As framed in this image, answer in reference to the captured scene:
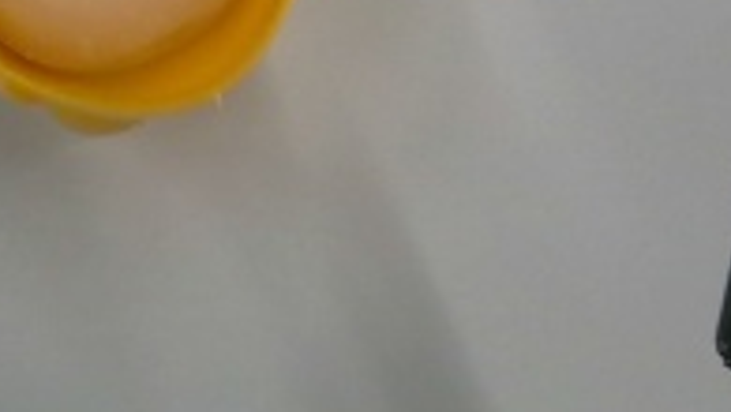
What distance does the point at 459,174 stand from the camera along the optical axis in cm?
17.4

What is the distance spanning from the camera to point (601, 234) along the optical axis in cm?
17.5

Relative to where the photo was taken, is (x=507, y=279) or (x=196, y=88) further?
(x=507, y=279)

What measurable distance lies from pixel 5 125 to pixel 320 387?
8.5cm

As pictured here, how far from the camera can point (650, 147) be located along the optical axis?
0.590 ft

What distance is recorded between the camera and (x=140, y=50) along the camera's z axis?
0.439ft

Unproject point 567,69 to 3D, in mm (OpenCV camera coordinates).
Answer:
(43, -30, 182)

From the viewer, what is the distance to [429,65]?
0.178 m

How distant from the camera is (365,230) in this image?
0.554 feet

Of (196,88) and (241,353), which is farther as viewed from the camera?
(241,353)

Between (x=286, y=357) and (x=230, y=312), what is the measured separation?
14 mm

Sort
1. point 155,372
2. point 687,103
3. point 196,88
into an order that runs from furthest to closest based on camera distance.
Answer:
point 687,103
point 155,372
point 196,88

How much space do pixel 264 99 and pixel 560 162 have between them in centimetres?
6.3

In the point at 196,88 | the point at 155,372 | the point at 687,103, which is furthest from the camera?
the point at 687,103

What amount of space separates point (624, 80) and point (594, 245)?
0.122ft

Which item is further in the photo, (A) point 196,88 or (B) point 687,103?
(B) point 687,103

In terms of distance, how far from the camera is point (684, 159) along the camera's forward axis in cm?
18.0

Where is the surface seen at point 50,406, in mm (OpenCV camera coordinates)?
(-61, 39, 155)

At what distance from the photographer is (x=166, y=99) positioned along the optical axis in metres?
0.134

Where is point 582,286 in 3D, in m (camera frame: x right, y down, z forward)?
(0.043, 0.016, 0.172)

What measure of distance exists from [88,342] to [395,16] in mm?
95

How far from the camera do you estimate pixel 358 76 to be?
0.176 meters

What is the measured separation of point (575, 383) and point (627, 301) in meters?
0.020
